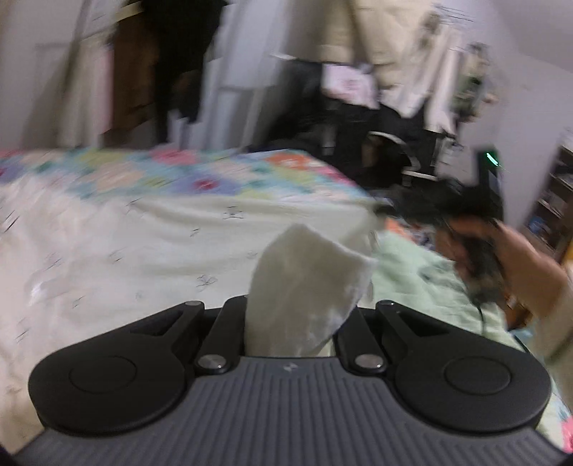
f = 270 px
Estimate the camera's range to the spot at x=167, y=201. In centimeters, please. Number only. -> 51.4
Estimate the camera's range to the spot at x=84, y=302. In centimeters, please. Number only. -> 25.7
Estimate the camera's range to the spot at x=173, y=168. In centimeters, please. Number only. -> 68.5
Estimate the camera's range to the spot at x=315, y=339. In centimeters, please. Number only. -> 8.1
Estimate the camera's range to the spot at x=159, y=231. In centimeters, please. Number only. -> 41.5
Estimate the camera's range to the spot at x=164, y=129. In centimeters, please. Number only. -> 88.8
